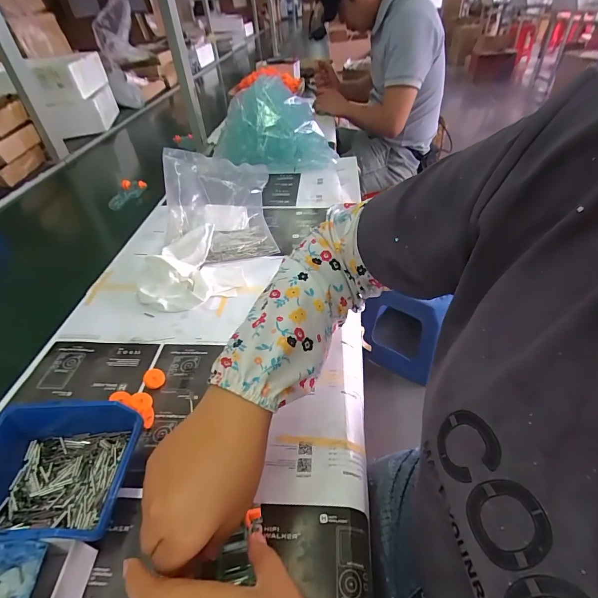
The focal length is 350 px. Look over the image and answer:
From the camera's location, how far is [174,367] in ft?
1.432

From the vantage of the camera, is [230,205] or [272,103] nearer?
[230,205]

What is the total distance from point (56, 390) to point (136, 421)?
0.517 ft

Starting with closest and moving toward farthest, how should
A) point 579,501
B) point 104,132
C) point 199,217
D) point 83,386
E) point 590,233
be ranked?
point 579,501
point 590,233
point 83,386
point 199,217
point 104,132

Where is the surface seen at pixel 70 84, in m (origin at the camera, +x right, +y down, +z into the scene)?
(-0.784, -0.734, 1.258)

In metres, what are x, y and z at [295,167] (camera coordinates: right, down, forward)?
(-0.008, -0.326, 0.889)

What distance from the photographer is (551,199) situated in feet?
0.603

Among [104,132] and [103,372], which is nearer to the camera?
[103,372]

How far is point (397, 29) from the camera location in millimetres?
978

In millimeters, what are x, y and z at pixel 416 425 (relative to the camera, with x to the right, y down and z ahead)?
(375, 404, 1092)

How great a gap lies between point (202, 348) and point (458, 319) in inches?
12.72

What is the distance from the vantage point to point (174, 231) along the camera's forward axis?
2.105 ft

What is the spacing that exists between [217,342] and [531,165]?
387 mm

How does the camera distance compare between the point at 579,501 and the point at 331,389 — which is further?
the point at 331,389

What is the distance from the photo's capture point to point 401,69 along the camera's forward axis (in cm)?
101.5

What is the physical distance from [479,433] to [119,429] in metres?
0.321

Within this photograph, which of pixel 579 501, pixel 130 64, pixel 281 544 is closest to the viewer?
pixel 579 501

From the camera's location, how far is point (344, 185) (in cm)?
82.1

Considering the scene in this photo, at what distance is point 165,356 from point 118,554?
0.216 meters

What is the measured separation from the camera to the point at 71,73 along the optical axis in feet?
4.090

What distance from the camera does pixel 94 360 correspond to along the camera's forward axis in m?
0.454

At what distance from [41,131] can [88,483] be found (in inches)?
44.44

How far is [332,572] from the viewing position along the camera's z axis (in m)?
0.268
